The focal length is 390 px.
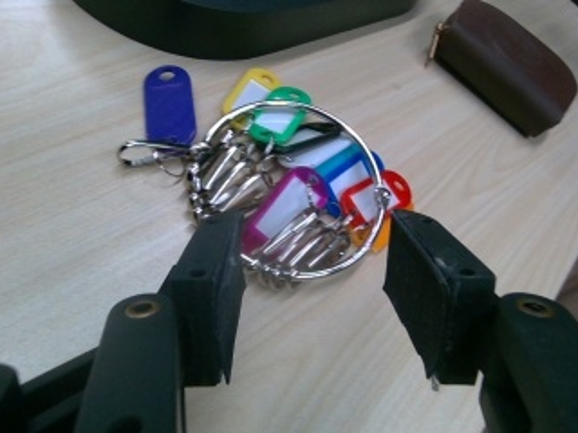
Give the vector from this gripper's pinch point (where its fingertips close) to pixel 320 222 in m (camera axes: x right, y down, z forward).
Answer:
(0.007, -0.005, 0.052)

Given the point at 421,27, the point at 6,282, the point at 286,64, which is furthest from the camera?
the point at 421,27

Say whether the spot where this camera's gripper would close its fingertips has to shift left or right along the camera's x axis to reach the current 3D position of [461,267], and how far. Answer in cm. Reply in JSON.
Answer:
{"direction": "right", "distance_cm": 2.6}

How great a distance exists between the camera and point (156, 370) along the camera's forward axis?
56mm

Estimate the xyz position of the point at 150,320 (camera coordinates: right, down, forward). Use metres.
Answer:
(-0.024, 0.018, 0.067)

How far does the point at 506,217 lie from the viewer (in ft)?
0.759

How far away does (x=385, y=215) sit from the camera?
0.186 meters

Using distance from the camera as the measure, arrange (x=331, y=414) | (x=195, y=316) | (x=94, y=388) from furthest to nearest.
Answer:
(x=331, y=414)
(x=195, y=316)
(x=94, y=388)

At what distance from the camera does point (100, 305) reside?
0.129 meters

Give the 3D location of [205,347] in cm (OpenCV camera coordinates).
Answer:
(-1.6, 2.5, 7.5)

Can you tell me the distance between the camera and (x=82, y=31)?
0.179 meters

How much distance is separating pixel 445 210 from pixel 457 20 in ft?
0.469

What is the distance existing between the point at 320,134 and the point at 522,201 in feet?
0.472

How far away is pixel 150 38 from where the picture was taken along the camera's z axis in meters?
0.186

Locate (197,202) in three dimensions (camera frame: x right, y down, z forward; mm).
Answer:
(-36, -5, 156)

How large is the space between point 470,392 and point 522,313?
0.123 metres

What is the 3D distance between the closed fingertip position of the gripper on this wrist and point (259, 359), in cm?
5.5

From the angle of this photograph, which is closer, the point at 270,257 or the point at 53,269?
the point at 53,269

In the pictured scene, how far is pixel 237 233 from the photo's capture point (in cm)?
9.6

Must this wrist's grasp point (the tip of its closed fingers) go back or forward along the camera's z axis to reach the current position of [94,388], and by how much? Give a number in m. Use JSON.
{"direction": "back", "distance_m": 0.061}

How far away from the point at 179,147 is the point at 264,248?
5.6 cm

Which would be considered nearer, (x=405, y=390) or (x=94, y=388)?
(x=94, y=388)

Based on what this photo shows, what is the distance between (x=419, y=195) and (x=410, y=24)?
0.161 metres

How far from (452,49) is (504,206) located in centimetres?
11.4

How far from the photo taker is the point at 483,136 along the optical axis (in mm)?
263

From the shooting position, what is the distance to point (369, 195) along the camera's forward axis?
187 millimetres

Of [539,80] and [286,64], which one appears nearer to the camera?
[286,64]
